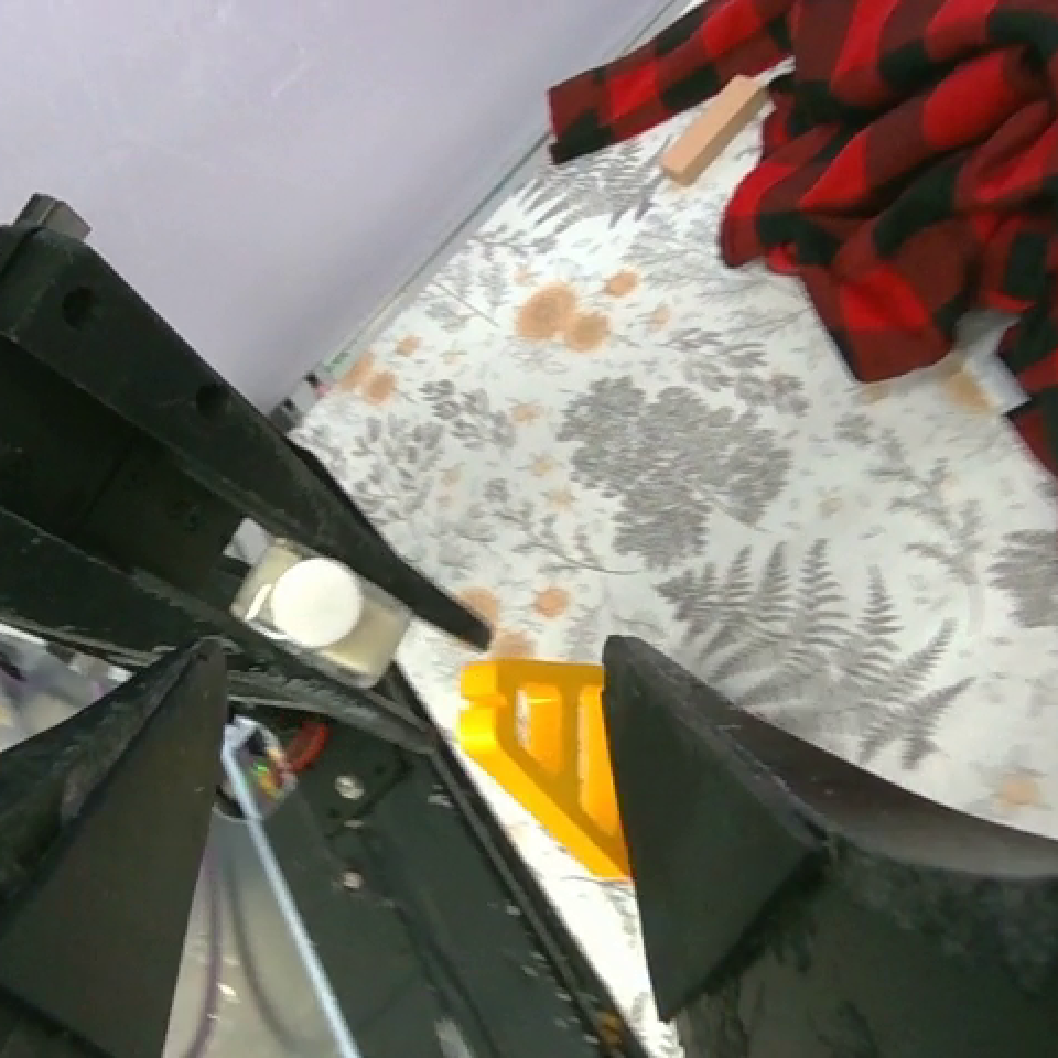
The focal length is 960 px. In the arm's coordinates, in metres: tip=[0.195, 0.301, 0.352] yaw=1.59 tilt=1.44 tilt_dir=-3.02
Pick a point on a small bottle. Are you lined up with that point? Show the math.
Small bottle: at (320, 611)
Going straight down, the gripper lands at: (929, 921)
Gap right in the picture ≈ -0.039 m
Gap up in the picture ≈ 0.028 m
Picture right, in the arm's axes = (cos(yaw), sin(yaw)) = (cos(1.59), sin(1.59)) = (-0.019, 1.000)
Picture up, in the arm's axes = (-sin(yaw), cos(yaw)) = (-1.000, -0.019)
Move = gap right × picture right + gap up × picture up = -0.039 × (-0.019, 1.000) + 0.028 × (-1.000, -0.019) = (-0.027, -0.040) m
Target = tip + move = (0.195, 0.301) + (-0.027, -0.040) = (0.168, 0.261) m
Distance to move = √((-0.027)² + (-0.040)²) = 0.048 m
Lined up (within 0.02 m)? 0.048 ≥ 0.02, so no
